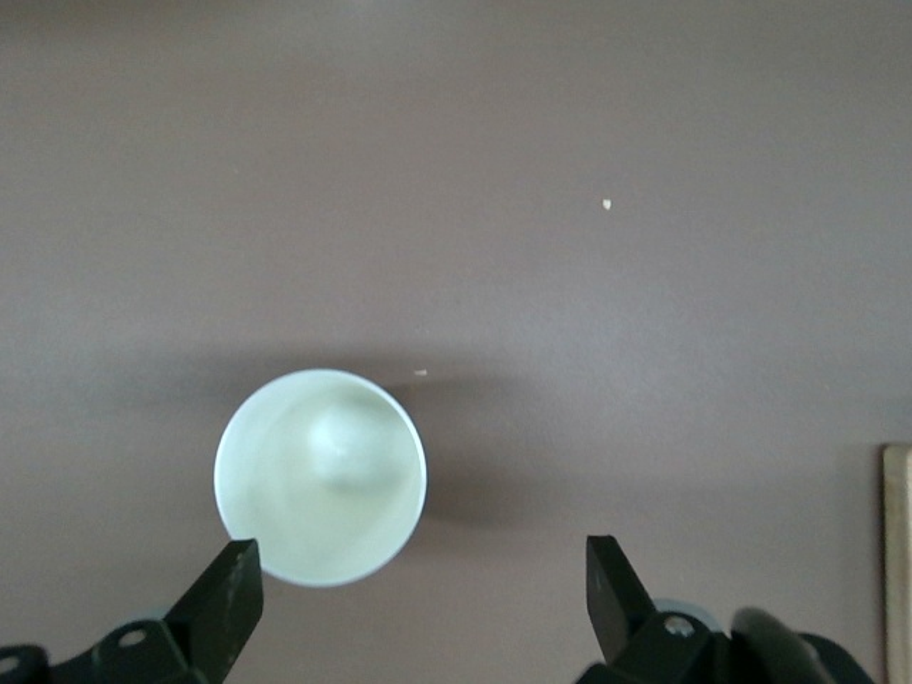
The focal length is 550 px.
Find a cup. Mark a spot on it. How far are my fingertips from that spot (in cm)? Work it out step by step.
Where the fingertips would meet: pixel (423, 545), depth ≈ 16.4 cm
Cup: pixel (321, 470), depth ≈ 26.7 cm
Ahead = object depth - fingertip depth = 26.7 - 16.4 = 10.3 cm
Right of the fingertips ≈ -5.6 cm
Down from the fingertips ≈ 0.2 cm
Total distance = √(ahead² + right² + down²) = √(10.3² + (-5.6)² + 0.2²) = 11.7 cm
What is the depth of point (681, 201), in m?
0.276
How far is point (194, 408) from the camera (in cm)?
27.8
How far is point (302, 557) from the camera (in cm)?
20.6
